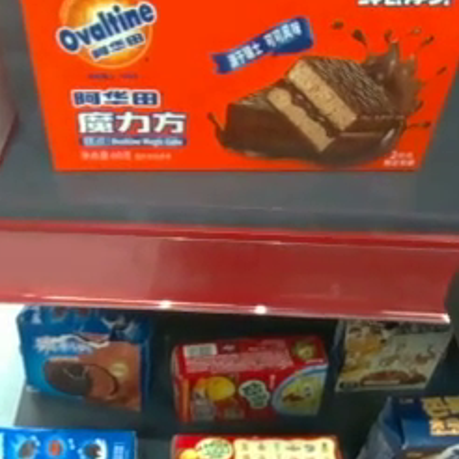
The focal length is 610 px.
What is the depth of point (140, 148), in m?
0.258
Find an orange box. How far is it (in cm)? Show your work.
Pixel: (224, 69)
Endpoints: (36, 71), (454, 71)
Size in pixels = 454 − 36 = 418 px
Actual size ≈ 15.6 cm
Depth = focal length × actual size ÷ size in pixels = 610 × 15.6 ÷ 418 = 22.8 cm
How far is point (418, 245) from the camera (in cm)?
23.9
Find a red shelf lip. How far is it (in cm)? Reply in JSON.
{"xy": [303, 273], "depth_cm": 24.8}
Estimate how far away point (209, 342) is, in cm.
54.6
